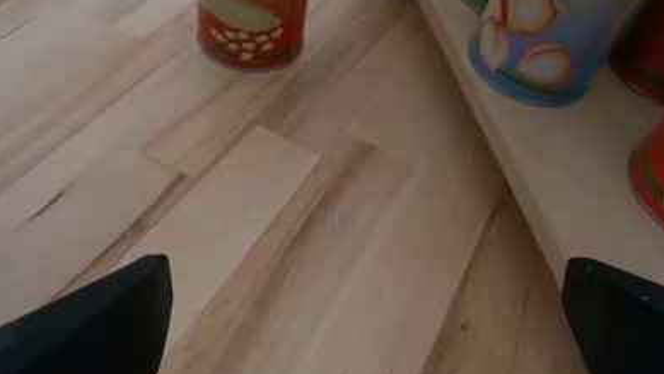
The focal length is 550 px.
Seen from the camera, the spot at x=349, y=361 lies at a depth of 23.6 cm.
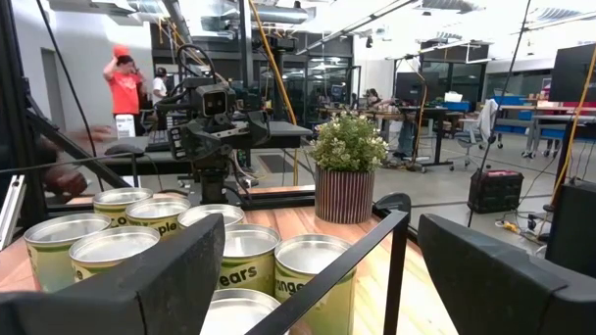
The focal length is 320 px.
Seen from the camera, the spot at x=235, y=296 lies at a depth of 19.6 cm.
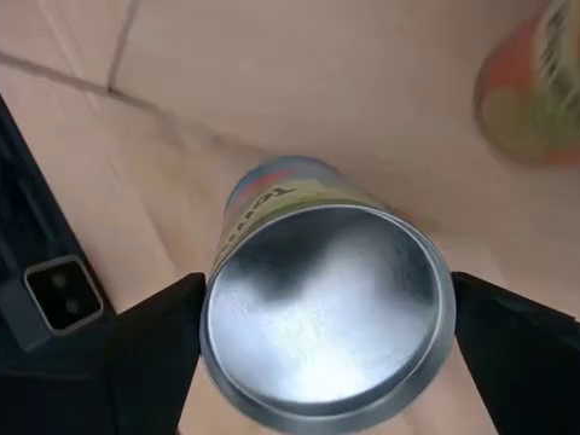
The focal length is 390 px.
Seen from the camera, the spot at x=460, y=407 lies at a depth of 23.5 cm.
